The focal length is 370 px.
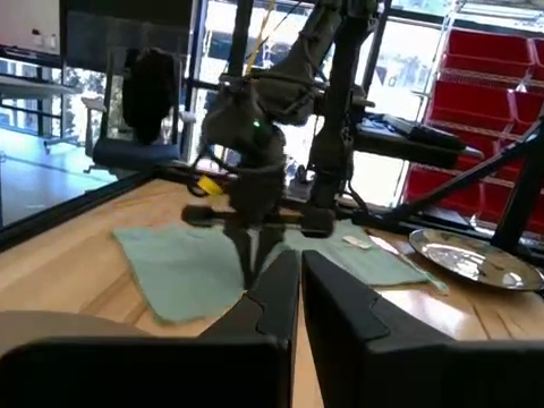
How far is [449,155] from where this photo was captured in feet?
3.37

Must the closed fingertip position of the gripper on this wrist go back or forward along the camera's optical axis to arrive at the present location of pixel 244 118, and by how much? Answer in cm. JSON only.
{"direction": "forward", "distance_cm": 28.5}

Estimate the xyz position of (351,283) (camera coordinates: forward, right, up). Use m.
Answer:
(0.083, 0.018, -0.018)

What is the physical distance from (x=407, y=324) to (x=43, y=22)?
4.12 m

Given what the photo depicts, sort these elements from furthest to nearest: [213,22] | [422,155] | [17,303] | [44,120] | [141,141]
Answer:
[44,120]
[213,22]
[141,141]
[422,155]
[17,303]

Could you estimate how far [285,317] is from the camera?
2.56 inches

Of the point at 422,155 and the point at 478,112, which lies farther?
the point at 478,112

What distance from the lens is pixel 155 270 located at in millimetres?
434

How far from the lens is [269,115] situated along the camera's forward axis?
1.408 ft

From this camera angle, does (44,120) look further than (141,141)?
Yes

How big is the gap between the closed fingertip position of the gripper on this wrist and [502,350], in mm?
76

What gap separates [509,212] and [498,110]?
7.237 ft

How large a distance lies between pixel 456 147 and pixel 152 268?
2.995ft

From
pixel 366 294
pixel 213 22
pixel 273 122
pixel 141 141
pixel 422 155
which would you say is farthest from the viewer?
pixel 213 22

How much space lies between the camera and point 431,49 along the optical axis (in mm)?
2960

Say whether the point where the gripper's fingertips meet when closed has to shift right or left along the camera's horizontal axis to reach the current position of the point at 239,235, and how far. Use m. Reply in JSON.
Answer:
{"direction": "left", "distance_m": 0.047}

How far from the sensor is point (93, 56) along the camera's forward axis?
3066mm

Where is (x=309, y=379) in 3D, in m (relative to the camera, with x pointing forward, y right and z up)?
(0.319, 0.033, -0.154)

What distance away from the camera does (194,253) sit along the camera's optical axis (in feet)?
1.61

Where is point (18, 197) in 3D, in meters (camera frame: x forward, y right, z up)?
(2.546, -1.807, 0.044)

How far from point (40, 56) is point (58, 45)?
0.700 feet

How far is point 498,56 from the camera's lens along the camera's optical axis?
7.965 ft

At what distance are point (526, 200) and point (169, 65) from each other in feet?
7.65

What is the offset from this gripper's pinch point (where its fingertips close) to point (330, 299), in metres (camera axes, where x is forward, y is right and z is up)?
(-0.036, 0.004, 0.001)

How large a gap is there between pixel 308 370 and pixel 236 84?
30.4 cm

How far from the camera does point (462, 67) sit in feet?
8.24

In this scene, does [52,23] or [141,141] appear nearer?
[141,141]
